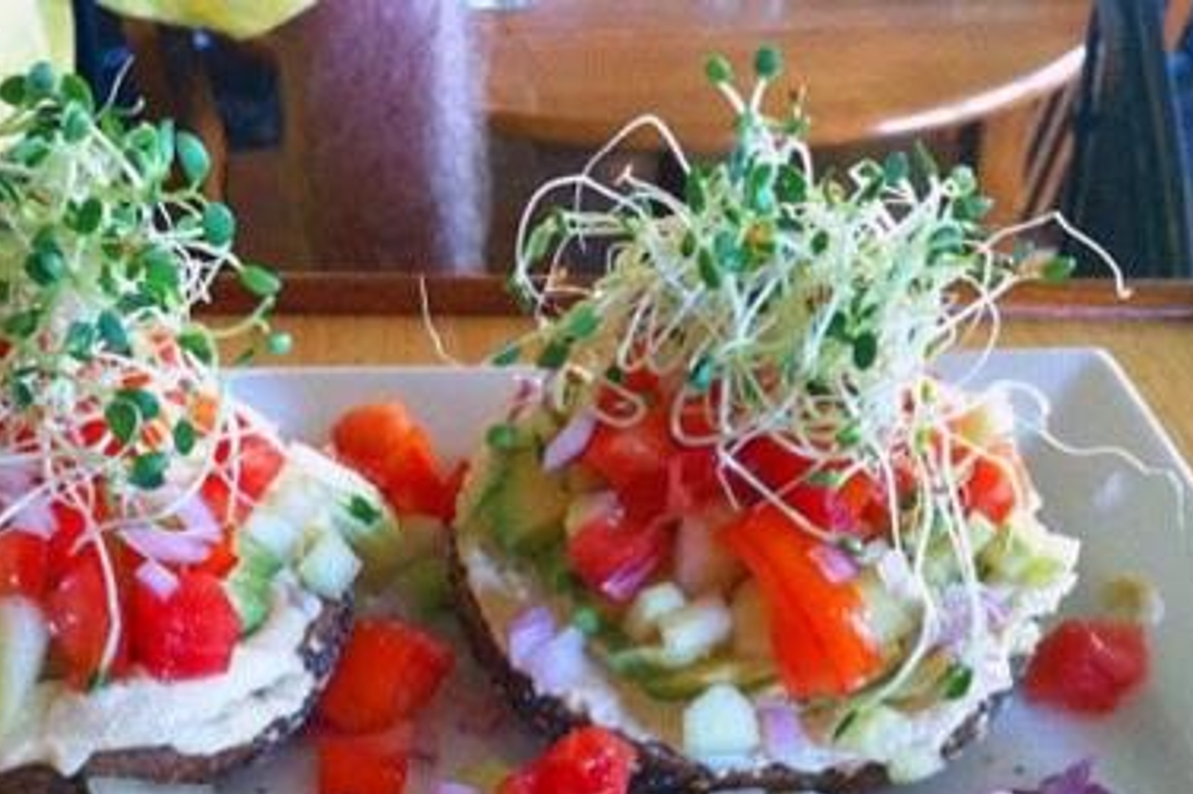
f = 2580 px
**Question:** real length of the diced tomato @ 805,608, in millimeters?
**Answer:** ~32 millimeters

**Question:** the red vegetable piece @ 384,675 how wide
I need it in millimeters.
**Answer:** ~23 millimeters

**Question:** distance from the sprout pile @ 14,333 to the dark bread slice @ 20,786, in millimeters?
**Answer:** ~71 millimeters

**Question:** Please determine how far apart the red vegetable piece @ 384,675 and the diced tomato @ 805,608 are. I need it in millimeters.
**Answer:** ~73 millimeters

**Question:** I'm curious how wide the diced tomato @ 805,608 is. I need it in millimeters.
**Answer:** ~15 millimeters

